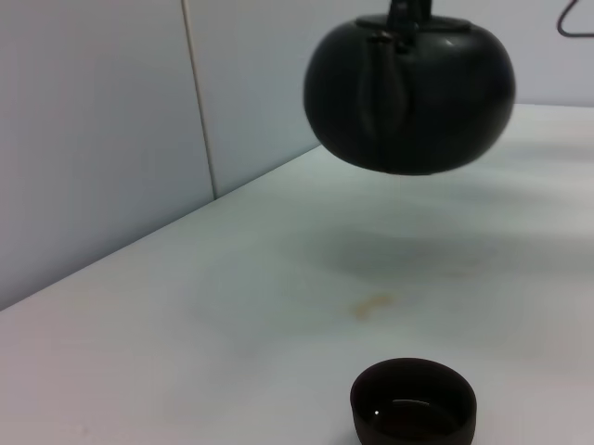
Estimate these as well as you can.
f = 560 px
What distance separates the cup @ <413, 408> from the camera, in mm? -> The cup @ <413, 408> sits about 263 mm away.
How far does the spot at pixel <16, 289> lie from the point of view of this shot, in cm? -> I'd estimate 41.4 cm.
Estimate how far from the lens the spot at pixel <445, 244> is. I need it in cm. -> Approximately 41.3 cm.
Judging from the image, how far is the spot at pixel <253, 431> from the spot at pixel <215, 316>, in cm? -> Around 10.5 cm, point to point.
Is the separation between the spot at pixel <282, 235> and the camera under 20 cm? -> no
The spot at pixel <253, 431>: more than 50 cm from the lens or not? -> no
